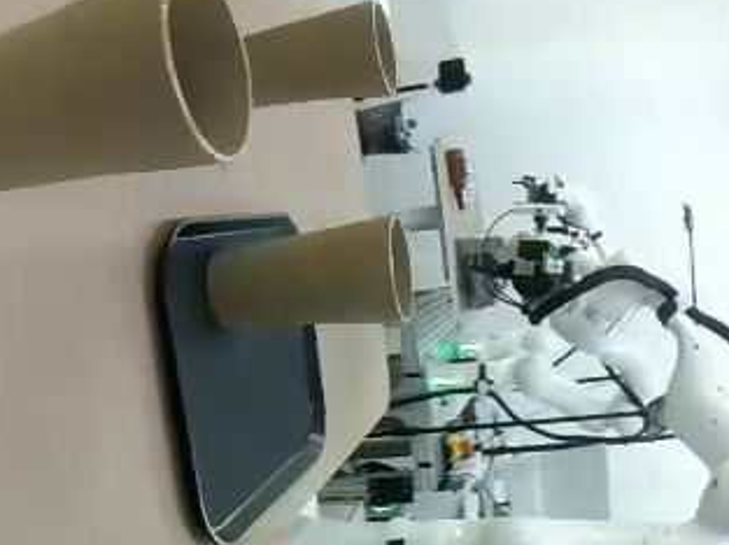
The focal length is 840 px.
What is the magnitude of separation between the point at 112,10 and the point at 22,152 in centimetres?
7.4

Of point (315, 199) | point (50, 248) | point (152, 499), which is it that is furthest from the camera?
point (315, 199)

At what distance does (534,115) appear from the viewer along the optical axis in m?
4.007

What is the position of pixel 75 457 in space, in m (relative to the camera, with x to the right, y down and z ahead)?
(-0.174, 0.109, 0.479)

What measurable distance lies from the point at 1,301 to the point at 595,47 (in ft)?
12.763

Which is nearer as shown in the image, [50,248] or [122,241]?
[50,248]

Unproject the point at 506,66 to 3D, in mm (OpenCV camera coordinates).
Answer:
(693, -1004, 3996)

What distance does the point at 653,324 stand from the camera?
1226 mm

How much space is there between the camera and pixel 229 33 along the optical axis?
374 millimetres

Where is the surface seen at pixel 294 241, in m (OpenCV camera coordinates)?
(-0.054, -0.025, 0.659)

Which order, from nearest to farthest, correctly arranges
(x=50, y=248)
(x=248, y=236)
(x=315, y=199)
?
1. (x=50, y=248)
2. (x=248, y=236)
3. (x=315, y=199)

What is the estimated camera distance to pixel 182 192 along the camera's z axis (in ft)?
2.276

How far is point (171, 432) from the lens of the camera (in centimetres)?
61.3

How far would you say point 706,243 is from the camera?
3.951 metres

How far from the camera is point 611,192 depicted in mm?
3992

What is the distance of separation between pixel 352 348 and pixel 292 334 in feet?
0.881

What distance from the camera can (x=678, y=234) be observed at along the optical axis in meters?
3.970

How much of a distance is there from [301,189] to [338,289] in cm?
43.5

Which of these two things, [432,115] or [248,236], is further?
[432,115]

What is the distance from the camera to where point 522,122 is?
4015 mm

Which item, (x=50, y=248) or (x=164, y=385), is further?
(x=164, y=385)

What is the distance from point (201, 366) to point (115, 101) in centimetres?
39.0
